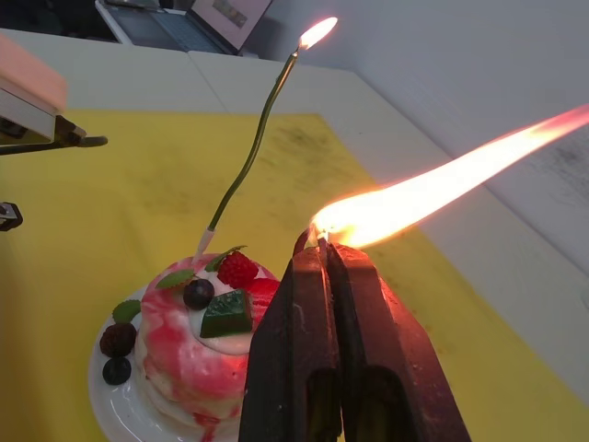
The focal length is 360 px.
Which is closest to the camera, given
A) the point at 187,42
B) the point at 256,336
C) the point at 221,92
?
the point at 256,336

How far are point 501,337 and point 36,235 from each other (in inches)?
15.81

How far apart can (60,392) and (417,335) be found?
0.680 feet

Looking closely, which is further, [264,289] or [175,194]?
[175,194]

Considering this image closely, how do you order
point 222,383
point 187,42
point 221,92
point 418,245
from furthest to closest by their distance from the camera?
point 187,42 → point 221,92 → point 418,245 → point 222,383

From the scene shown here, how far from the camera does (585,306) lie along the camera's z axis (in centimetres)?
45.0

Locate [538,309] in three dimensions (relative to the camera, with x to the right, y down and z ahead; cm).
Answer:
(28.6, 10.6, 41.3)

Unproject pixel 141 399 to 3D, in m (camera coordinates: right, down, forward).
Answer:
(-0.081, 0.095, 0.187)

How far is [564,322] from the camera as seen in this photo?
410 millimetres

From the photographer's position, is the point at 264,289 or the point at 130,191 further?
the point at 130,191

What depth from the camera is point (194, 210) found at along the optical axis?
320mm

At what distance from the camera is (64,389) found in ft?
0.631

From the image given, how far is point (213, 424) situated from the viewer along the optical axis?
179mm

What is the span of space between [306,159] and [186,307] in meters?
0.305

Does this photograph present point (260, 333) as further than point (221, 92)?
No

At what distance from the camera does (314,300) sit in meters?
0.069

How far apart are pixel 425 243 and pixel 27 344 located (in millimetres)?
366

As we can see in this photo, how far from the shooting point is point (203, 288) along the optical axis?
6.64 inches

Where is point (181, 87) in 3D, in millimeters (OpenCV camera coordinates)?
(-156, -183, 495)

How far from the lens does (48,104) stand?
13.2cm

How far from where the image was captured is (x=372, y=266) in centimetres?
7.9

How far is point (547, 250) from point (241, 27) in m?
0.868

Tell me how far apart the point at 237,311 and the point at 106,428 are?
0.311ft
